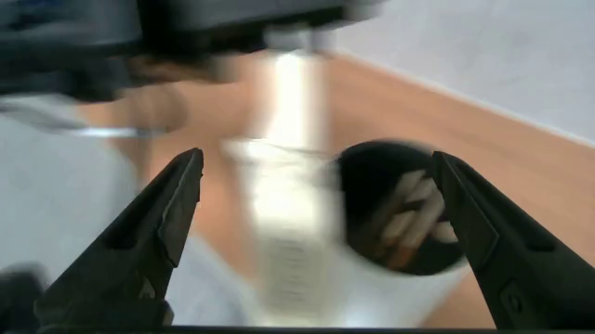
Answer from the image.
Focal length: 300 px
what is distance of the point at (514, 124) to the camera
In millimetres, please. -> Depth: 629 mm.
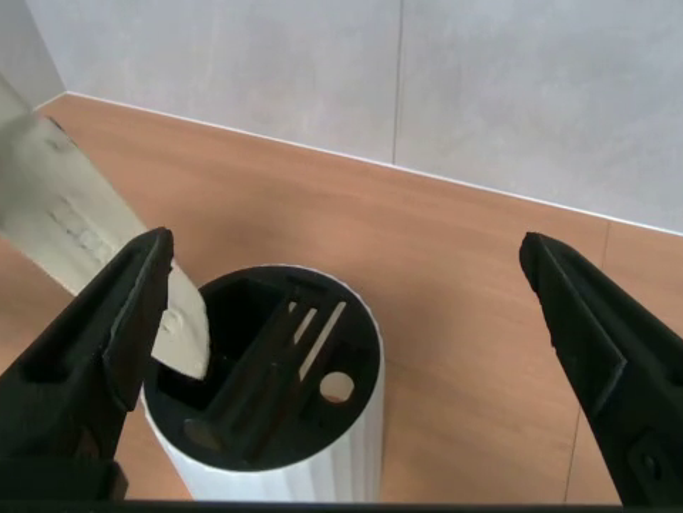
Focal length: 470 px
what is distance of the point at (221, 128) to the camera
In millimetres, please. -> Depth: 905 mm.
